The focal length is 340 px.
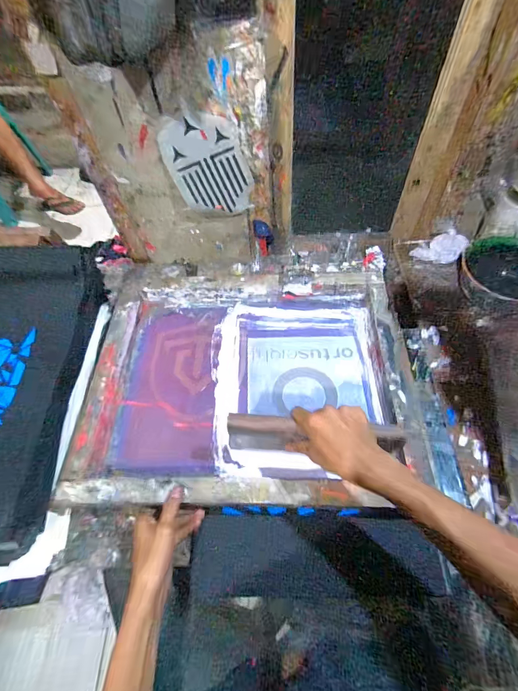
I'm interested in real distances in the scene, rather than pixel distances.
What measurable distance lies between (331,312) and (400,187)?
44.0cm

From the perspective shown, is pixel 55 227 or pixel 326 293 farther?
pixel 55 227

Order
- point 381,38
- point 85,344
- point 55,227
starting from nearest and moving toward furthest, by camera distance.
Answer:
1. point 85,344
2. point 381,38
3. point 55,227

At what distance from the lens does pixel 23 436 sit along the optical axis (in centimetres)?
54.9

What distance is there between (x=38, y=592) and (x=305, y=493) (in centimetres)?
103.3

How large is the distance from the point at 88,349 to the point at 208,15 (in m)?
0.603

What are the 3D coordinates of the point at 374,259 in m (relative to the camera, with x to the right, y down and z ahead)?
(0.249, -0.185, 0.739)

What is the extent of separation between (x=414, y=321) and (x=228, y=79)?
1.911 feet

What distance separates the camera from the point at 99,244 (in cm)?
131.8

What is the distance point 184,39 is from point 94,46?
0.184 m

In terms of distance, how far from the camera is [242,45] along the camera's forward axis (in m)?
0.561

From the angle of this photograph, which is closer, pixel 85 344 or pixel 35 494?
pixel 35 494

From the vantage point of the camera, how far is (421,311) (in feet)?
2.410

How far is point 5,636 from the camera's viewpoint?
0.976m

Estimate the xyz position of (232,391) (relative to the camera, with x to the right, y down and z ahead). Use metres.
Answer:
(-0.050, 0.088, 0.651)

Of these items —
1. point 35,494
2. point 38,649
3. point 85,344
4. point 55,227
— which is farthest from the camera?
point 55,227

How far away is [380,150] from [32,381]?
960 millimetres

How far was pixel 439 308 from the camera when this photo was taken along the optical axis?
0.724m

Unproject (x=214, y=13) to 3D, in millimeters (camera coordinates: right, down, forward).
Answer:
(-68, -510, 525)

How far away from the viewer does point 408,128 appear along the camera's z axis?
84.3 centimetres

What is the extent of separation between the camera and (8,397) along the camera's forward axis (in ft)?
1.817

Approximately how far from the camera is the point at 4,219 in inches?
82.96

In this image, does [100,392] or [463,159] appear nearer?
[100,392]
